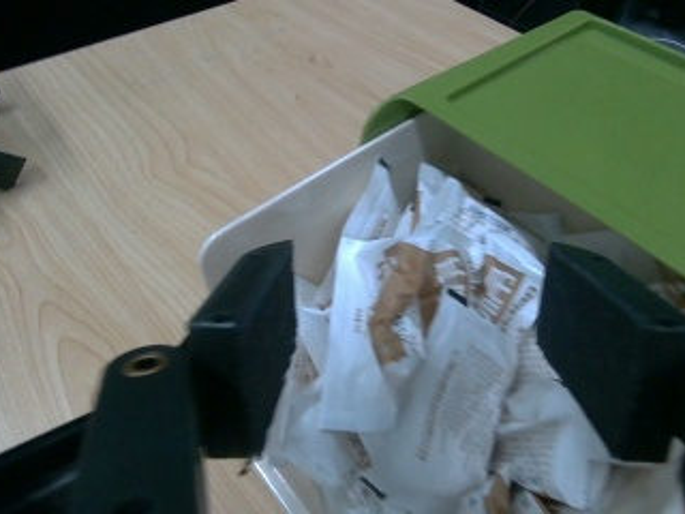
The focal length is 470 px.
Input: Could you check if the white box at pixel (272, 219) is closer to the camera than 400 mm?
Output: yes
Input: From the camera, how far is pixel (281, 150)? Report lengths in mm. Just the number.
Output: 355
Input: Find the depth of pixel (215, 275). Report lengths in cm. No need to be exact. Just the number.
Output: 16
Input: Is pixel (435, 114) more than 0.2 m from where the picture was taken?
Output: no
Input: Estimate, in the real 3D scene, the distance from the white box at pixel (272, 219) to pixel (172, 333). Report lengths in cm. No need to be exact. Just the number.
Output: 13
